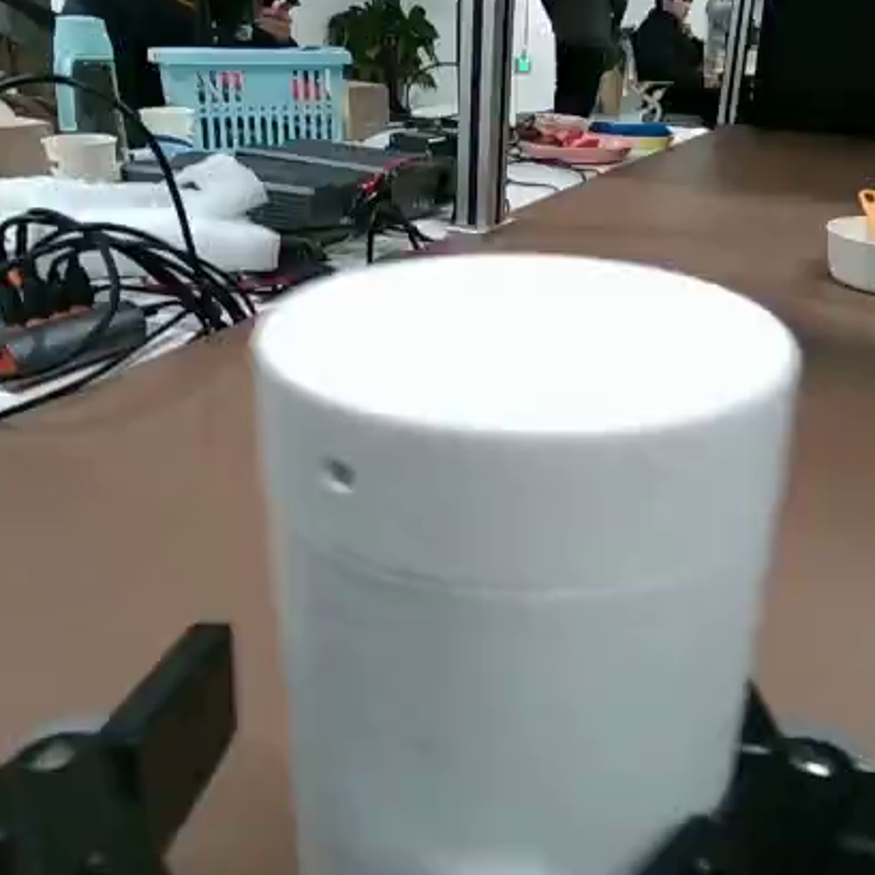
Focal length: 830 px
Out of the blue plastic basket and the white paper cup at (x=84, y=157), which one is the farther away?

The blue plastic basket.

